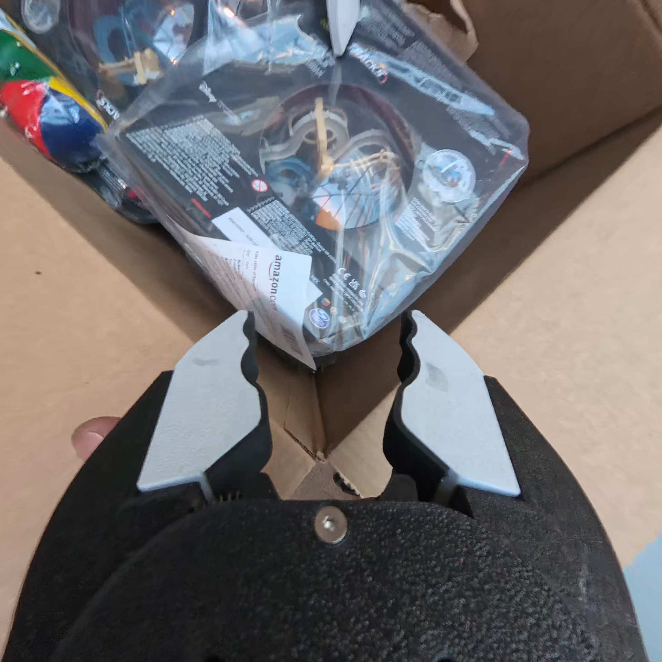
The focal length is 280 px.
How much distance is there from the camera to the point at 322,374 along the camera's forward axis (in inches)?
13.99

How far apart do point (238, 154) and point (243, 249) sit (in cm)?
7.5

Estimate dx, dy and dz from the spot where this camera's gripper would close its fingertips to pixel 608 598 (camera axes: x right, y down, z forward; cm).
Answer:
(4.5, 5.3, -9.9)

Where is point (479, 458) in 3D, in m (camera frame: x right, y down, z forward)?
(0.035, 0.030, 0.065)

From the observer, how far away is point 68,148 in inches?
8.53

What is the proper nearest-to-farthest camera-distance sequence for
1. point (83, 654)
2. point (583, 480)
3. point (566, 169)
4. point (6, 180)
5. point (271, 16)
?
1. point (83, 654)
2. point (6, 180)
3. point (583, 480)
4. point (271, 16)
5. point (566, 169)

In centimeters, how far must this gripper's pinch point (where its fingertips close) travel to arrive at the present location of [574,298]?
16.4

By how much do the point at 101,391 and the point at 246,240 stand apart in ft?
0.384

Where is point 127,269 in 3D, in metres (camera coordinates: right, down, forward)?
(-0.128, -0.039, 0.175)

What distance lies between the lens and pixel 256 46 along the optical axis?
0.201 meters

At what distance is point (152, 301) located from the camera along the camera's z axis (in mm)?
169

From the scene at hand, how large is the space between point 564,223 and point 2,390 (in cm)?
33.6

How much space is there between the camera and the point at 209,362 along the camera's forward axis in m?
0.092

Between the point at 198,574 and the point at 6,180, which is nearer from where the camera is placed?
the point at 198,574

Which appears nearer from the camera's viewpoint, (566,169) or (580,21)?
(580,21)

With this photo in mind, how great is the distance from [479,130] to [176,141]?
21.8 centimetres

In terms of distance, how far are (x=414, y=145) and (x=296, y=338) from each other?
0.169m

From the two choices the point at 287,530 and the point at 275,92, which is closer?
the point at 287,530

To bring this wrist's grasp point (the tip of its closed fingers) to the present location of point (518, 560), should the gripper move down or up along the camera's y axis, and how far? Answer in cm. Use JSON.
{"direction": "down", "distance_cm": 4.7}

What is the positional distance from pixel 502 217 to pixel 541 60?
0.124m

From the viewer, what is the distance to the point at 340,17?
191mm

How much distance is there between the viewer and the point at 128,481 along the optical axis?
0.194 ft

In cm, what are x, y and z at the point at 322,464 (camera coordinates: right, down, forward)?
(-3.7, 59.4, 123.3)

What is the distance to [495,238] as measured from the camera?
0.843 feet

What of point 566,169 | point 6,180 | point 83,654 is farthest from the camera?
point 566,169

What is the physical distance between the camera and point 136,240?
0.235 m

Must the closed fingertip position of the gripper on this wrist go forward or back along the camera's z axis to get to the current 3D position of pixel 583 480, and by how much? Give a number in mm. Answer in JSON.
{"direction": "forward", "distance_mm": 30}
